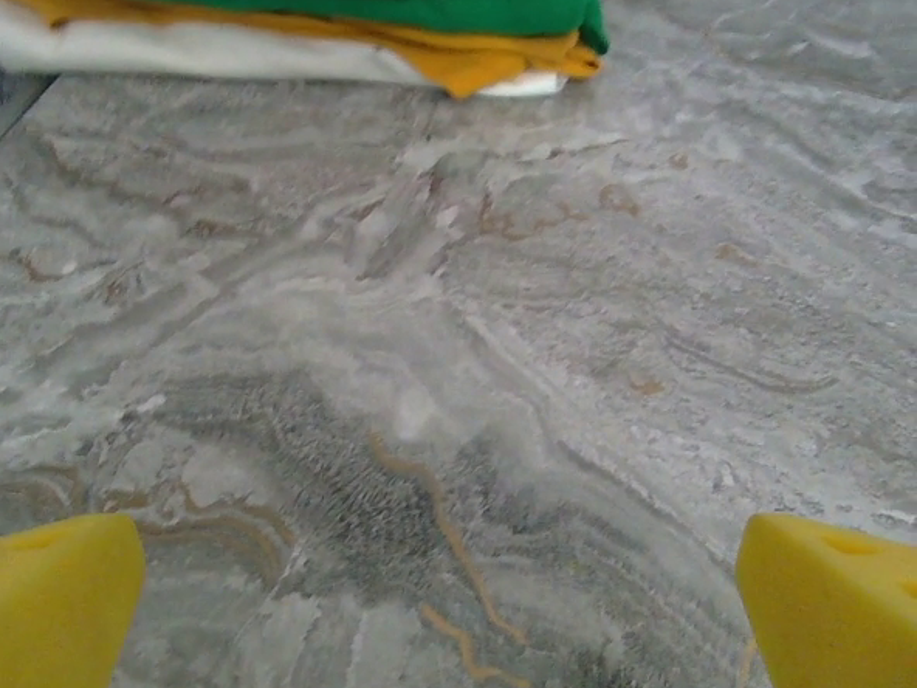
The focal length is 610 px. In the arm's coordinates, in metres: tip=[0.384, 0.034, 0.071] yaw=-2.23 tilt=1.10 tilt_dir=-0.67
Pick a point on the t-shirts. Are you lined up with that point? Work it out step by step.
T-shirts: at (313, 11)
Where the gripper would land if lowered straight down: (433, 624)
Offset right in the picture ≈ -0.046 m
Offset up in the picture ≈ 0.205 m
Picture right, in the arm's axes = (cos(yaw), sin(yaw)) = (cos(-2.23), sin(-2.23)) = (-0.612, -0.790)
Picture up, in the arm's axes = (-sin(yaw), cos(yaw)) = (0.790, -0.612)
Move = offset right × picture right + offset up × picture up = -0.046 × (-0.612, -0.790) + 0.205 × (0.790, -0.612) = (0.190, -0.089) m
Target = tip + move = (0.384, 0.034) + (0.190, -0.089) = (0.574, -0.055) m
Distance to move = √(0.190² + (-0.089)²) = 0.210 m
Lined up (within 0.02 m)? 0.210 ≥ 0.02, so no
